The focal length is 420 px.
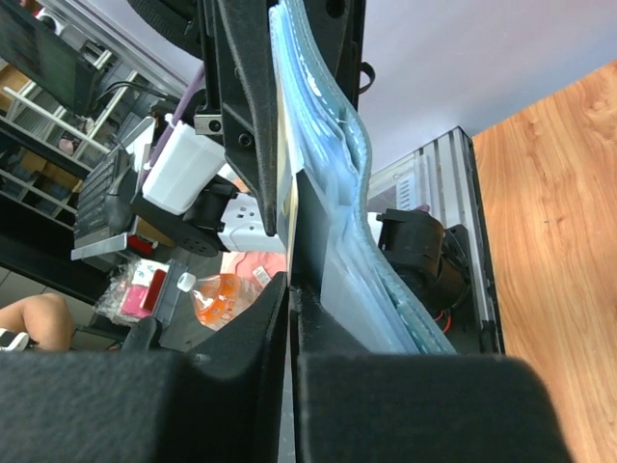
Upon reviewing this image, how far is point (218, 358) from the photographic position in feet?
0.25

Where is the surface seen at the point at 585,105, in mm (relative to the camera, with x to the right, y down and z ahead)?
(361, -164, 534)

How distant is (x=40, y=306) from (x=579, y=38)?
1153mm

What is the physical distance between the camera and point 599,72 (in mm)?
546

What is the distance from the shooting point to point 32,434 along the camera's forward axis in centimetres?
3.0

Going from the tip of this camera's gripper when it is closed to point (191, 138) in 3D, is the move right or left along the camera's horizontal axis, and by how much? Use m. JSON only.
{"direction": "left", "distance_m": 0.099}

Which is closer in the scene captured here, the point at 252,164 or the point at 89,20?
the point at 252,164

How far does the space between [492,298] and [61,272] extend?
4243 mm

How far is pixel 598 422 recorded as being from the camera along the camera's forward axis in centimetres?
35.8

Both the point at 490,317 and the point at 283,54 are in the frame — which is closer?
the point at 283,54

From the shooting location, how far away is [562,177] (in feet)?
1.66

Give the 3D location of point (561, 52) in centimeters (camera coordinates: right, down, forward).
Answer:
(35.5, -25.1, 57.5)

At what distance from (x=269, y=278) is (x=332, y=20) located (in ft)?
2.17

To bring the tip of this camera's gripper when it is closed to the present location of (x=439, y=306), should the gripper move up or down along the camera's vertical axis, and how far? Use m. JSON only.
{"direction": "down", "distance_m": 0.071}

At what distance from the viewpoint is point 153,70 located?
66.9 centimetres

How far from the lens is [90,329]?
3.35m

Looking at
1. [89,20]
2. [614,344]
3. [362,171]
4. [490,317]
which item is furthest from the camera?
[89,20]

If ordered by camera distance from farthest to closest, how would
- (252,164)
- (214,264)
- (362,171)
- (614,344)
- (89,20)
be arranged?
(214,264) > (89,20) > (614,344) > (252,164) > (362,171)

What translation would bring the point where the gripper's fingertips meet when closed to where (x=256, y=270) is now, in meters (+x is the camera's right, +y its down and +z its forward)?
(-0.094, 0.057, 0.653)

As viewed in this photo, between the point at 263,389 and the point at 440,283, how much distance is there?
43.2 centimetres

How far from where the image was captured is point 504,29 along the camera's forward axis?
0.56 meters

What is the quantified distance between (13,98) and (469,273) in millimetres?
4256

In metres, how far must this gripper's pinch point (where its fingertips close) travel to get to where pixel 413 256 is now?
0.32

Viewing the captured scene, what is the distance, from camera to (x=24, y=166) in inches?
165.56

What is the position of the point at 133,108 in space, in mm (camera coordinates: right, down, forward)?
(-1794, -1261, 4224)

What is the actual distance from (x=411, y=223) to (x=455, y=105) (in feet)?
1.02

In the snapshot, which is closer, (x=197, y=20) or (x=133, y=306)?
(x=197, y=20)
